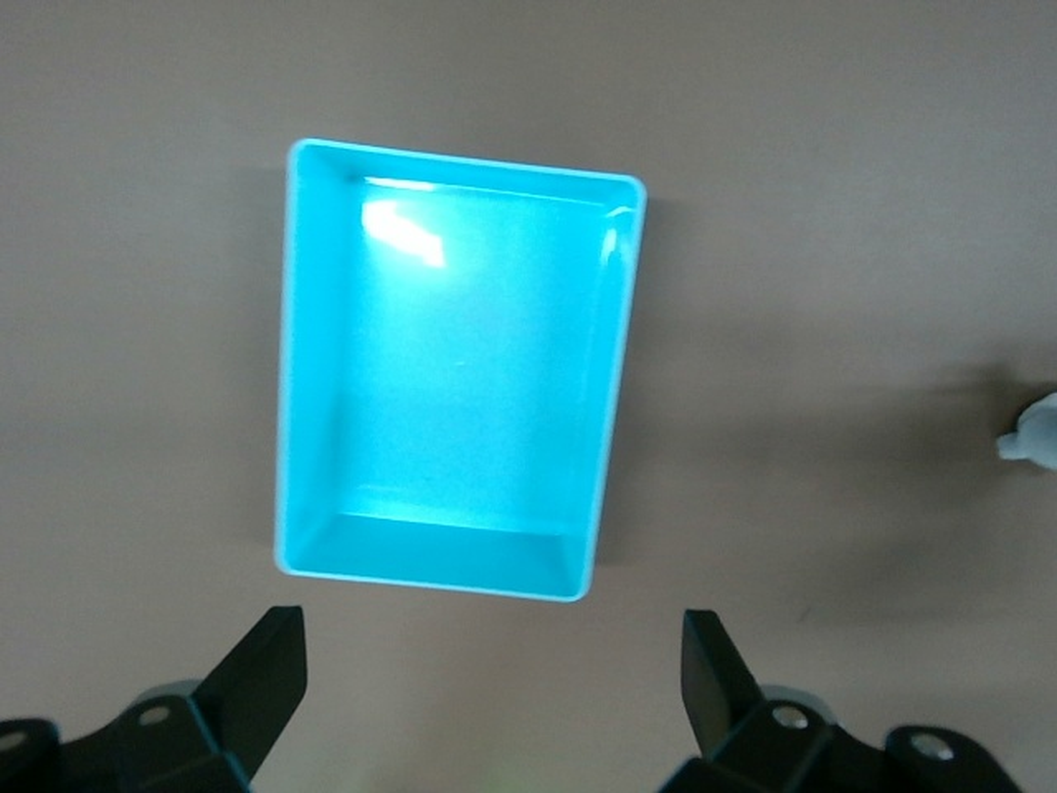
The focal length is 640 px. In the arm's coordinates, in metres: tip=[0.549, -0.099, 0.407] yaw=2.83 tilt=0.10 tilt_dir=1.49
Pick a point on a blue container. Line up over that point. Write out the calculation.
Blue container: at (456, 301)
Where the gripper would land: (511, 389)
Gap right in the picture ≈ -0.045 m
Gap up in the picture ≈ 0.078 m
Picture right, in the arm's axes = (cos(yaw), sin(yaw)) = (cos(2.83), sin(2.83)) = (-0.952, 0.307)
Picture up, in the arm's axes = (-sin(yaw), cos(yaw)) = (-0.307, -0.952)
Move = gap right · picture right + gap up · picture up = -0.045 · (-0.952, 0.307) + 0.078 · (-0.307, -0.952) = (0.019, -0.088) m
Target = tip + move = (0.549, -0.099) + (0.019, -0.088) = (0.568, -0.187) m
Distance to move = √(0.019² + (-0.088)²) = 0.090 m
Lined up before the move (within 0.02 m)? 0.090 ≥ 0.02, so no
